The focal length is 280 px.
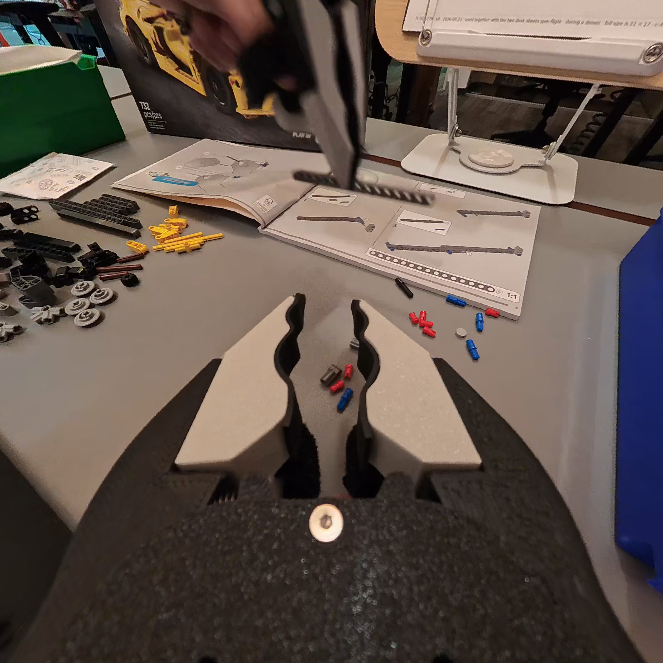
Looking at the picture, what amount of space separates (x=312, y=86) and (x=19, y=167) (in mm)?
501

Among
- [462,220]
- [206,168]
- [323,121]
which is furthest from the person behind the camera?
[206,168]

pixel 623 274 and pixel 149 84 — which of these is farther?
pixel 149 84

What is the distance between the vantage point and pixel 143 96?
1.497 feet

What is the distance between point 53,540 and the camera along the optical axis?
136 millimetres

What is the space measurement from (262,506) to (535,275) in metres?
0.311

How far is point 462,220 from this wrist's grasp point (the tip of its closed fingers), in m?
0.250

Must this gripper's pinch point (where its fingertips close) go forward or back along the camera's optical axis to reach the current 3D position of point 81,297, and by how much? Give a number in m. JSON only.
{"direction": "forward", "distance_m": 0.099}

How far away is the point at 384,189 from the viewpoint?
21.3 centimetres

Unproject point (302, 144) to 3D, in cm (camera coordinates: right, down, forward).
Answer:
(-4.6, -29.8, 44.3)

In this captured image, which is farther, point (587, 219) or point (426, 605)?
point (587, 219)

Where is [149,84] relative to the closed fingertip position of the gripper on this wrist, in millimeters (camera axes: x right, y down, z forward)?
(-287, -376, 288)

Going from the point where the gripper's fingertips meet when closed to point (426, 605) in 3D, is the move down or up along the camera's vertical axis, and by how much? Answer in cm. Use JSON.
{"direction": "down", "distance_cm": 5.5}

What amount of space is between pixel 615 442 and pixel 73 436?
13.43 inches

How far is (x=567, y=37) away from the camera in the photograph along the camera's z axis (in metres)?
0.248

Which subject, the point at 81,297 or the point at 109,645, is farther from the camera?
the point at 81,297

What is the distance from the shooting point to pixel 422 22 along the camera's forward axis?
292 millimetres

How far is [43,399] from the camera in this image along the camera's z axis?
19.3cm

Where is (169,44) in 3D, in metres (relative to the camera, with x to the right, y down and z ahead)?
(-0.229, -0.406, 0.394)

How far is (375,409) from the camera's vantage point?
0.249ft

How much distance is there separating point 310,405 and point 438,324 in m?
0.125

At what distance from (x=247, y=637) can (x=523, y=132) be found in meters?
2.581

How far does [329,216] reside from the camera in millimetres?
325

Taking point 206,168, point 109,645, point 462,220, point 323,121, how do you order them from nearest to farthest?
point 109,645 → point 323,121 → point 462,220 → point 206,168

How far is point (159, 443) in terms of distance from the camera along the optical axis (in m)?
0.068

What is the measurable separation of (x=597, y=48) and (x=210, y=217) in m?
0.396

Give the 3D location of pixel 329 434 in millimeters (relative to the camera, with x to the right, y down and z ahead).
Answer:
(-1, 66, 177)
